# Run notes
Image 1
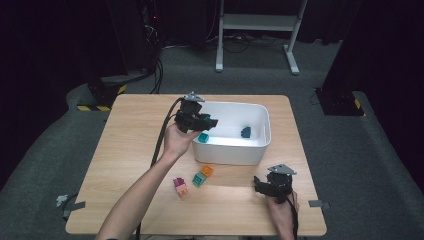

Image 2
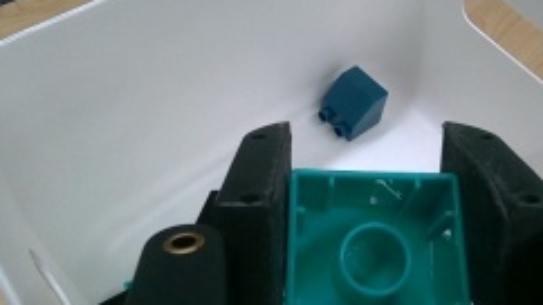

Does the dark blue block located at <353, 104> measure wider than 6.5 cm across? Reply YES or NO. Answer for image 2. NO
